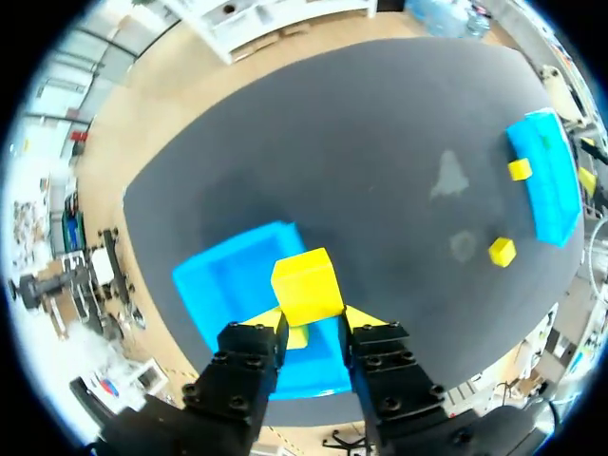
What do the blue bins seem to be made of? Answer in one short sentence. They seem to be made of plastic.
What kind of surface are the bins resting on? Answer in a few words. A dark grey tabletop
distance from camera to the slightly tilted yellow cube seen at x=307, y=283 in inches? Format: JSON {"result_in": 4.1}
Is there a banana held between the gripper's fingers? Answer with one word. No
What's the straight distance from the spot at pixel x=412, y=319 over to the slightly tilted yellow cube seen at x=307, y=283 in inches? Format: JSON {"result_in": 9.0}
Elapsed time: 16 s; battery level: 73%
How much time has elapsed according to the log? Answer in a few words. 16 seconds
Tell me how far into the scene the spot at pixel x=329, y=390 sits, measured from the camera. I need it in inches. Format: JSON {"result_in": 7.8}
